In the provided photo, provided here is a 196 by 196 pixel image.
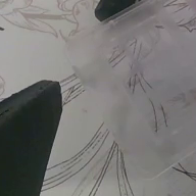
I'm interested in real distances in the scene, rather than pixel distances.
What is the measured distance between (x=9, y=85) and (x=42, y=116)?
105 millimetres

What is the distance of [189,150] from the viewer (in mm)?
207

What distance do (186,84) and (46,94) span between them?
0.10 meters

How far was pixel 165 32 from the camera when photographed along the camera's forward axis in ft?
0.76

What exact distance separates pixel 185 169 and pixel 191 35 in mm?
77

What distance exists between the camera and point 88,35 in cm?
24.0

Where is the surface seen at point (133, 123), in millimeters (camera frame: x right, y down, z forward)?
(19, 13, 217)

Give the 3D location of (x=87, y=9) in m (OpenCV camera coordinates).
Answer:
(-0.007, -0.054, 0.247)

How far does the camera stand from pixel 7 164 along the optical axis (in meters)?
0.11

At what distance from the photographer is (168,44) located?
0.23 metres

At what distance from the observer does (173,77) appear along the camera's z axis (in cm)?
22.2

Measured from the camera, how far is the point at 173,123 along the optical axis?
21.3 cm

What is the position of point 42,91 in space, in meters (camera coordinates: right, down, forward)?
(-0.017, -0.002, 0.136)

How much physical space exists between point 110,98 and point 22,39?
2.58 inches

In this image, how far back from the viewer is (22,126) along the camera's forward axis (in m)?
0.12

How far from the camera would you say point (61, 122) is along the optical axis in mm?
224

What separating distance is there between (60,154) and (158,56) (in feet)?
0.24
